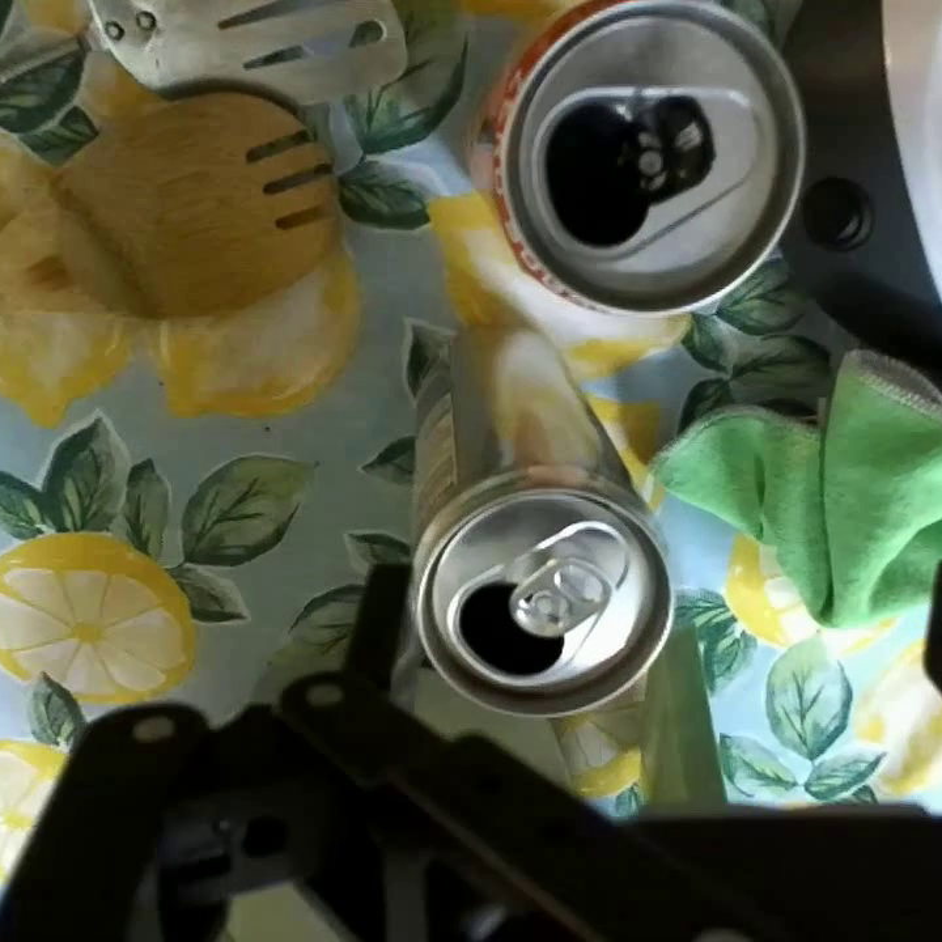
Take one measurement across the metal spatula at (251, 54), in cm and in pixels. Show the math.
True size ≈ 9.1 cm
Edge pixels: (111, 54), (407, 54)
Size in the image = 407 - 111 = 296 px
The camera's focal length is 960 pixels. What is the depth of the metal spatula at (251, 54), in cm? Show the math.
Distance from the camera = focal length × true size / size in the image = 960 × 9.1 / 296 = 29.5 cm
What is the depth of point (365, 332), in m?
0.329
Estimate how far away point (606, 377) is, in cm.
33.6
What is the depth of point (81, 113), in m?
0.301
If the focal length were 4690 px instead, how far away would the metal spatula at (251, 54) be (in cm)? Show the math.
Distance from the camera = focal length × true size / size in the image = 4690 × 9.1 / 296 = 144.2 cm
